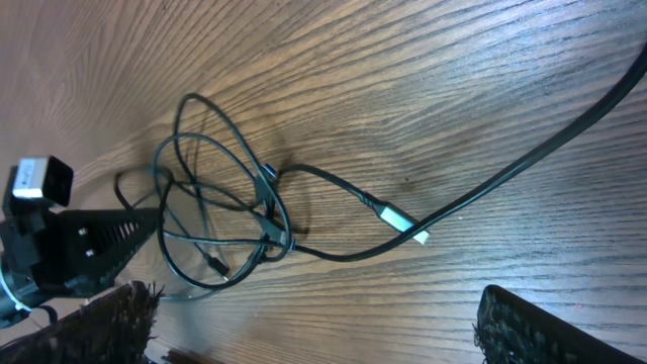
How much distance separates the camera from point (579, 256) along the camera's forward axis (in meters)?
0.165

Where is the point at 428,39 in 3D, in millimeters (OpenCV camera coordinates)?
(57, -74, 174)

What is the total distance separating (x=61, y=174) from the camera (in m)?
0.318

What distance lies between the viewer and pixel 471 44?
162 mm

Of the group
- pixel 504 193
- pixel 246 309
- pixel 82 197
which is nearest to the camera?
pixel 504 193

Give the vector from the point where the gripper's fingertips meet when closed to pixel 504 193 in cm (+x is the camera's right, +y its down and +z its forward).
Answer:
(10.0, -2.8, 8.2)

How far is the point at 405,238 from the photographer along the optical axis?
223mm

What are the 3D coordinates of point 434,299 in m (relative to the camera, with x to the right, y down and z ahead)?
(0.078, 0.083, 0.226)

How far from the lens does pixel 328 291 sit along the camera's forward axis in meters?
0.289

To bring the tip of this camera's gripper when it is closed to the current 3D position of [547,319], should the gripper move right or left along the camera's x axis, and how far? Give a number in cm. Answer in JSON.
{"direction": "right", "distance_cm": 5.0}

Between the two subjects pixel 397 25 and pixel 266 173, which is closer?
pixel 397 25

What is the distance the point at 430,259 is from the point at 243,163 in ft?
0.585

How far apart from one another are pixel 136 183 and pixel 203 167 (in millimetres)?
174

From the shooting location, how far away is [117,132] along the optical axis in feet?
1.425

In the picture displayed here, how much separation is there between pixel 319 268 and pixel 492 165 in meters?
0.167

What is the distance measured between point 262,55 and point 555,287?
0.238 meters

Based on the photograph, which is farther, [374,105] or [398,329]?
[398,329]

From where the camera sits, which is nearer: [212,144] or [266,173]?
[266,173]

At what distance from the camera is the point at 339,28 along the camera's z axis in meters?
0.201

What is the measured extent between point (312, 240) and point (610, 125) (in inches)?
8.03

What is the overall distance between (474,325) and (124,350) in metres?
0.207

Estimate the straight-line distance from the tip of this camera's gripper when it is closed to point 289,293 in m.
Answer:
0.243

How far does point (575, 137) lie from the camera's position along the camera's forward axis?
15.0cm

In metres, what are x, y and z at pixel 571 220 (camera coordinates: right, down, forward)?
(0.125, 0.020, 0.162)

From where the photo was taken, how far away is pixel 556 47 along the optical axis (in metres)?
0.144

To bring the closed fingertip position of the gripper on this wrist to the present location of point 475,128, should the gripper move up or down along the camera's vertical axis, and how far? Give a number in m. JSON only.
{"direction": "up", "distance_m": 0.062}

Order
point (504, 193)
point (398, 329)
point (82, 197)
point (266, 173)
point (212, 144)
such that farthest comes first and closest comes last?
point (82, 197), point (212, 144), point (266, 173), point (398, 329), point (504, 193)
